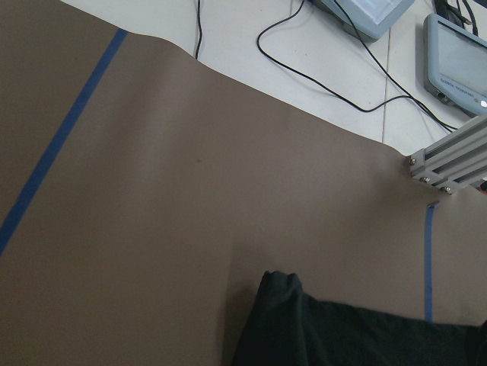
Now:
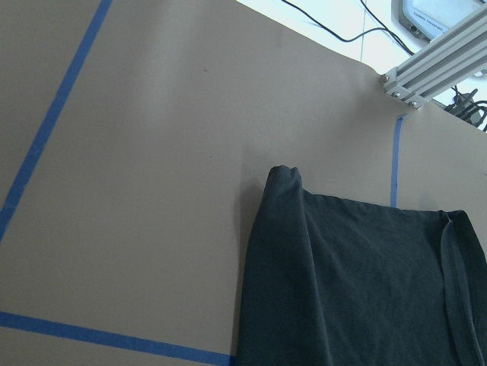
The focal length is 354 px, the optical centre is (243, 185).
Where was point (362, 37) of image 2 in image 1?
[384, 106]
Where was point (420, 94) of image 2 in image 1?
[454, 180]
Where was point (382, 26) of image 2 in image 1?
[406, 93]
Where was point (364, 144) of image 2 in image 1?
[388, 241]
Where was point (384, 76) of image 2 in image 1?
[410, 158]
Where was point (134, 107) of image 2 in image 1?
[108, 209]
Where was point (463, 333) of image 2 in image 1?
out of view
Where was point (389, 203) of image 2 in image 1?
[421, 314]
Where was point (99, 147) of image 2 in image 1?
[59, 261]
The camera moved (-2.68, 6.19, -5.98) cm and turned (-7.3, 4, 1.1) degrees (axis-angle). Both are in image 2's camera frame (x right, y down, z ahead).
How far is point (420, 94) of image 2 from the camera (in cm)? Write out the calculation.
In image 1: (454, 180)
Lens distortion: small
Without the rotation = (454, 180) rotated by (7.3, -4, -1.1) degrees = (423, 132)
Parallax in y = 132 − 94 = 38 px
Pixels from centre = 132 − 185 = -53 px
Depth = (focal length × move down − pixels from centre × move ahead) ÷ parallax = (354 × 6.19 − (-53) × (-5.98)) ÷ 38 = (2191.26 − 316.94) ÷ 38 = 1874.32 ÷ 38 = 49.3 cm
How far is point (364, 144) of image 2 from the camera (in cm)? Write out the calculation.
In image 1: (388, 241)
Lens distortion: small
Without the rotation = (388, 241) rotated by (7.3, -4, -1.1) degrees = (359, 192)
Parallax in y = 192 − 144 = 48 px
Pixels from centre = 192 − 185 = 7 px
Depth = (focal length × move down − pixels from centre × move ahead) ÷ parallax = (354 × 6.19 − 7 × (-5.98)) ÷ 48 = (2191.26 − (-41.86)) ÷ 48 = 2233.12 ÷ 48 = 46.5 cm
